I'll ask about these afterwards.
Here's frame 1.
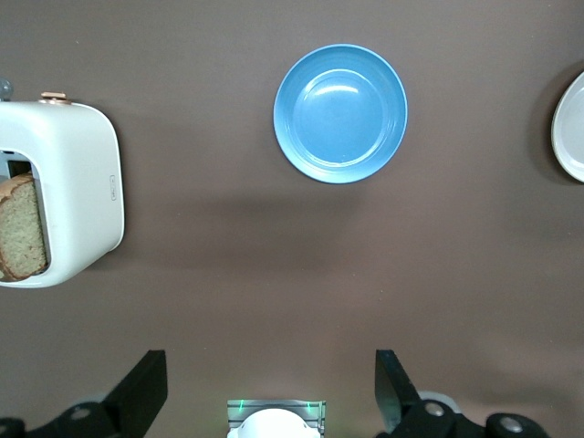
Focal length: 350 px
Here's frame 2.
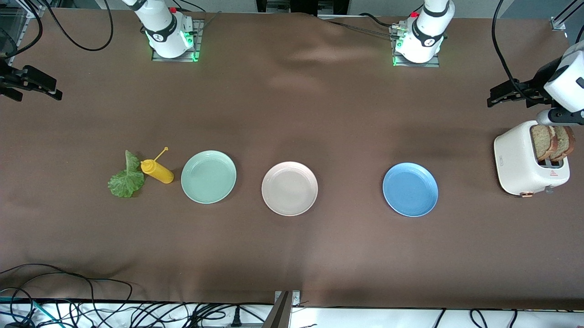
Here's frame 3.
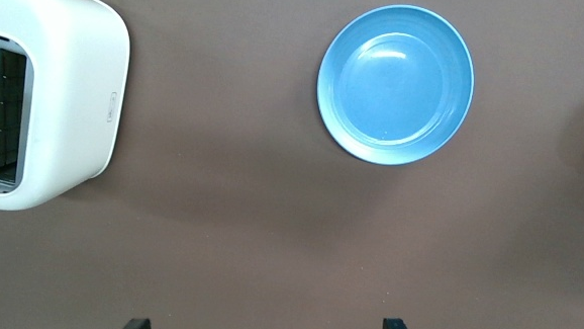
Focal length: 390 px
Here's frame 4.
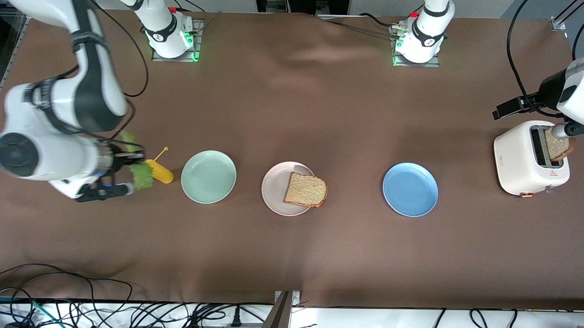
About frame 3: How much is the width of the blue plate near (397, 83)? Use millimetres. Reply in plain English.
The true width of the blue plate near (397, 83) is 199 mm.
